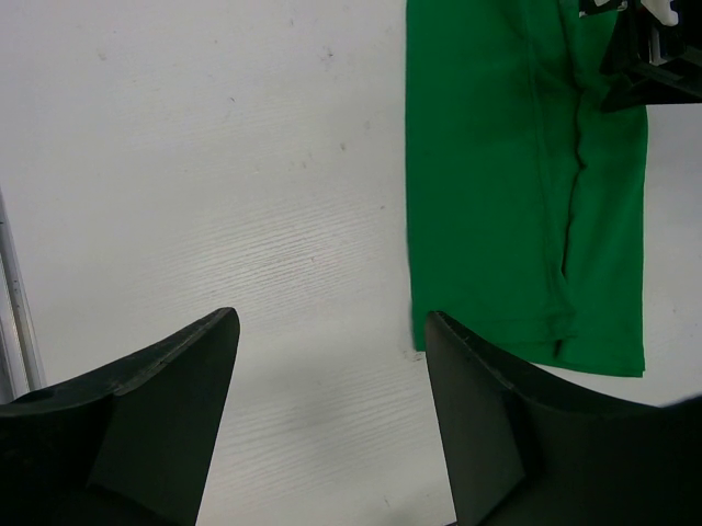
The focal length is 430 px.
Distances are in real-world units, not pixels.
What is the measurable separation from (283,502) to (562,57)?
461 millimetres

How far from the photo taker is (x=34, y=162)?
34.1 cm

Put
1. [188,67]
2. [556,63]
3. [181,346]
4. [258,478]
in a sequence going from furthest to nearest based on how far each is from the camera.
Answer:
[556,63], [188,67], [258,478], [181,346]

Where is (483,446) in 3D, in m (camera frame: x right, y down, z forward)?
(0.029, 0.037, 0.089)

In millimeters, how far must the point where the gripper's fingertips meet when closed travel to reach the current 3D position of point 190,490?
66

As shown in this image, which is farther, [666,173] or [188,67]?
[666,173]

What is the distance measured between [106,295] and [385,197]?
0.240 metres

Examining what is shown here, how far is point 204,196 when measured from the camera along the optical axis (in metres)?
0.352

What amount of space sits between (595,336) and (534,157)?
168 millimetres

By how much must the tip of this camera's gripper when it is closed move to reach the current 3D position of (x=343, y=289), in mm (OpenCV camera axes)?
(3, 0, 207)

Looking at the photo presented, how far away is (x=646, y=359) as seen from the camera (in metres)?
0.380

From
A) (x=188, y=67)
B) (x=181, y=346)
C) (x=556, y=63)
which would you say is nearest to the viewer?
(x=181, y=346)

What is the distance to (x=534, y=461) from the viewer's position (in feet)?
0.213

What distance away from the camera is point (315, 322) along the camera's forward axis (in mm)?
351

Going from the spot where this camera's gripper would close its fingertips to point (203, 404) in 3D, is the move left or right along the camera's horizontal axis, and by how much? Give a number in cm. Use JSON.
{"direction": "left", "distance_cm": 3.4}

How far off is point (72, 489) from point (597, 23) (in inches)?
19.97

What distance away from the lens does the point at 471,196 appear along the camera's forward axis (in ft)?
1.223

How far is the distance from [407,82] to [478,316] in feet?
0.702

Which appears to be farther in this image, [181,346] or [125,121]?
[125,121]

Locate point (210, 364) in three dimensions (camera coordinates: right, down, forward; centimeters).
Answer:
(-3.9, 2.7, 12.3)

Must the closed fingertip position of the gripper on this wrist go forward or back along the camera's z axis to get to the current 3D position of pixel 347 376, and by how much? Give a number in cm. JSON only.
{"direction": "forward", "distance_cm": 20.0}

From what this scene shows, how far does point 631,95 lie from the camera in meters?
0.335

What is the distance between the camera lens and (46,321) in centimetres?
33.0

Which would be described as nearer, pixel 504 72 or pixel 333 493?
pixel 333 493

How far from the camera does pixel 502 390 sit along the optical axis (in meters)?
0.079

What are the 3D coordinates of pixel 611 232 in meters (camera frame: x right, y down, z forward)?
(0.238, -0.033, 0.381)

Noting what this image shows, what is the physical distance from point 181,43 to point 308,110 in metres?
0.122
